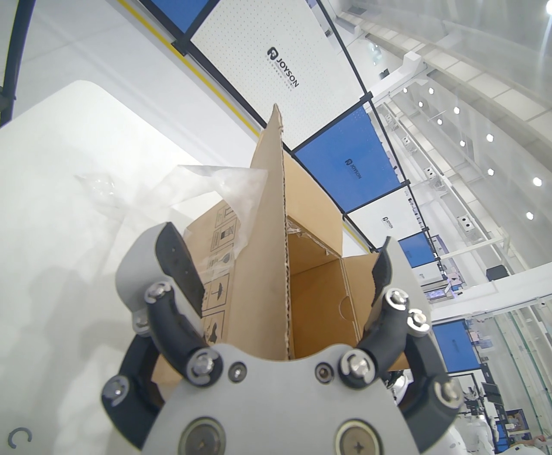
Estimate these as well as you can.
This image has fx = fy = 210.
Measured point to point, the surface at (210, 367) and the surface at (236, 40) are 2.37m apart.
In this image, the depth of the surface at (334, 298) is roughly 0.44m.
The z-distance from the camera to the surface at (81, 418) is 0.18m.
Seen from the camera, of the surface at (93, 32) and the surface at (236, 40) the further one is the surface at (236, 40).
The camera is separated from the surface at (210, 367) by 0.06m.
The surface at (472, 335) sits 4.30m from the camera.
Seen from the camera, the surface at (465, 119) lies at a depth of 4.68m.
